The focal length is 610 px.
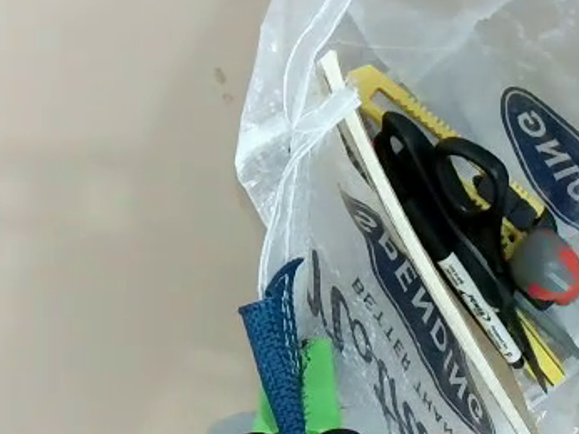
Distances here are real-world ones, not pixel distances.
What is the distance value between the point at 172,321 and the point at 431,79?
8.29 inches

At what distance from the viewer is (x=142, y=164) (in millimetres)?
345

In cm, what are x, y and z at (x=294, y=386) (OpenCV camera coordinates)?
(0.1, 3.5, 12.1)

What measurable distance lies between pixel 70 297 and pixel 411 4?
0.867 feet

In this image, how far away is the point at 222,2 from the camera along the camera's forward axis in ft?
1.132

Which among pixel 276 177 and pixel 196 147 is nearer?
pixel 276 177

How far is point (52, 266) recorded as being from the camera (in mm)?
341

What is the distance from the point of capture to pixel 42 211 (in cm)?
34.0

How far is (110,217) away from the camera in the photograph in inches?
13.54

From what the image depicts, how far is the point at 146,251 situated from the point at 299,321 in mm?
228

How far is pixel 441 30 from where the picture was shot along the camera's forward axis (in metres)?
0.340

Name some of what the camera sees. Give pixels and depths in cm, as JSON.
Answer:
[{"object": "navy handle", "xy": [277, 354], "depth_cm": 12.3}]

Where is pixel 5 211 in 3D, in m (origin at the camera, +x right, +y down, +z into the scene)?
(-0.171, -0.004, 0.337)

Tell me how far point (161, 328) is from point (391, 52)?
21.2 cm

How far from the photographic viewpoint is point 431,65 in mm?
349

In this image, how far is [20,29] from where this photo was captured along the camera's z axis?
0.333 m

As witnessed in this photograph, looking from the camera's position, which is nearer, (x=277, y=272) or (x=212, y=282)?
(x=277, y=272)
